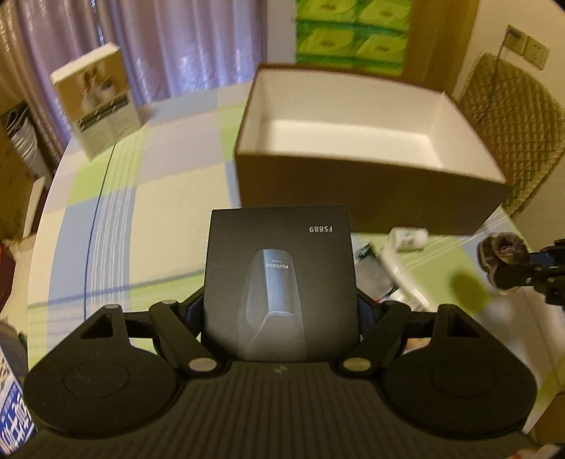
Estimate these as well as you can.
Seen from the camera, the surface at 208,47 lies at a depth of 1.088 m.
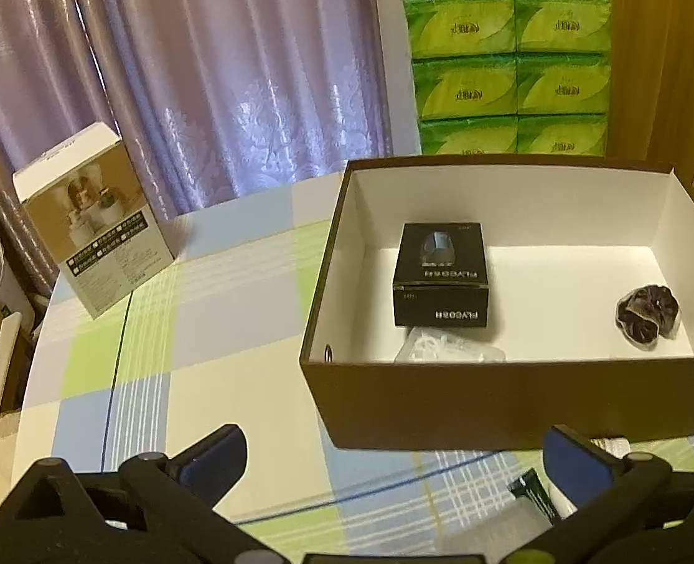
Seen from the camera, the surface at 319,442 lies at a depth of 0.365 m.
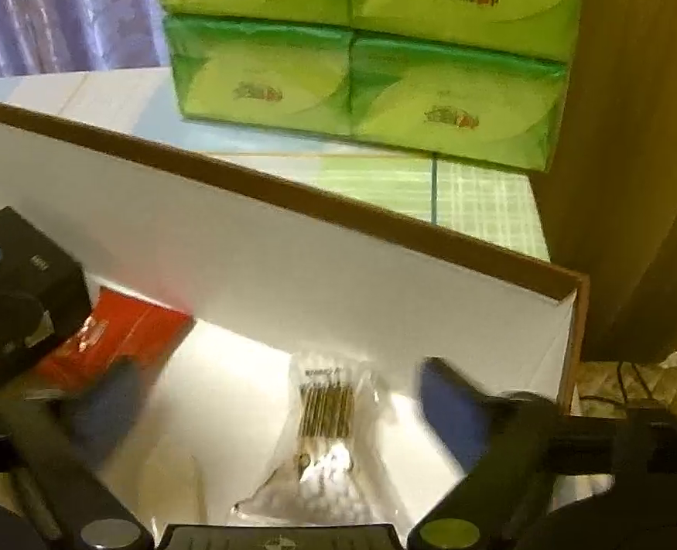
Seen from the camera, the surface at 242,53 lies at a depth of 0.352 m.
